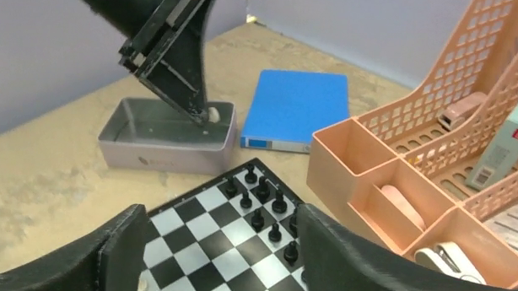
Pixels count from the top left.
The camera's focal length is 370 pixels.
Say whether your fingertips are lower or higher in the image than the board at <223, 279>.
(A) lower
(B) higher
B
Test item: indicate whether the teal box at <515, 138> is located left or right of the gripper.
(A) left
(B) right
B
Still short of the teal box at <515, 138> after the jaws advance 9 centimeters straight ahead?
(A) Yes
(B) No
A
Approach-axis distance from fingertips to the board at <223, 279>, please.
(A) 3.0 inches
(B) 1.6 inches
A
